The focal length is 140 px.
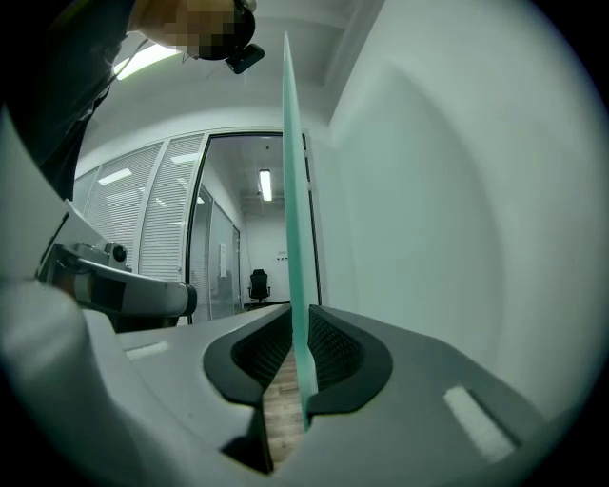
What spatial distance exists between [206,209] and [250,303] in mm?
2579

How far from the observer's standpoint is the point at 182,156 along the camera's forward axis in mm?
798

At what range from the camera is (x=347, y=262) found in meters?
0.830

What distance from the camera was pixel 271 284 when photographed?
11.863 ft

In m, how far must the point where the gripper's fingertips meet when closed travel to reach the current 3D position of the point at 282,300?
3.852

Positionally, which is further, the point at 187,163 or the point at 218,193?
the point at 218,193

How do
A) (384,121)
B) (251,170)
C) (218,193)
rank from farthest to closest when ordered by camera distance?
(251,170) → (218,193) → (384,121)

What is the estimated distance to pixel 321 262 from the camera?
80.4cm

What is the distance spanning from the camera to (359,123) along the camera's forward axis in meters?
0.685

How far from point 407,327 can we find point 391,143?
788mm

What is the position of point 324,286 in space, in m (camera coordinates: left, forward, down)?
(-0.112, 0.784, 0.265)

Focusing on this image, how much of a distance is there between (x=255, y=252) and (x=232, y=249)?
90.3 cm

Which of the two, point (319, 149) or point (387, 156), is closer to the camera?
point (387, 156)

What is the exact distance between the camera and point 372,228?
0.687 m

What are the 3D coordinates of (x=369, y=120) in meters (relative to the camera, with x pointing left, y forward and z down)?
(-0.348, 0.602, -0.645)

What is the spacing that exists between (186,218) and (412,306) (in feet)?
4.049

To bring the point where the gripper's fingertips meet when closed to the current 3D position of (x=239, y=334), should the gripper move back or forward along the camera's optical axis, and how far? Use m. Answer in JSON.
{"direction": "back", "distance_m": 0.042}

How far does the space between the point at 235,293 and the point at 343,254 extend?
2.761m

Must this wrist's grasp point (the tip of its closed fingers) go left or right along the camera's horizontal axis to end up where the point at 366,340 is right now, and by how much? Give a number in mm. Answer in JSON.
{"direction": "right", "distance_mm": 38}

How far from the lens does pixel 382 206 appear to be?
615 mm

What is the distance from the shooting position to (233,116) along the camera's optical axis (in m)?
0.923

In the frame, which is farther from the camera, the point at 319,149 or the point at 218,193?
the point at 218,193

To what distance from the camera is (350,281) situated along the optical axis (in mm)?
813

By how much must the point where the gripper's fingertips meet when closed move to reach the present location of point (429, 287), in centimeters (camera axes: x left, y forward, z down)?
(-44.5, 29.1, 11.6)

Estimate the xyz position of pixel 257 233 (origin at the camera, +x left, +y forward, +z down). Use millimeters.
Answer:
(1298, 3796, -175)

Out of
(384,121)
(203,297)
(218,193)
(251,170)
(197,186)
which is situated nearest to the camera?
(384,121)

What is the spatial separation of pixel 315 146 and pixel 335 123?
27.3 cm
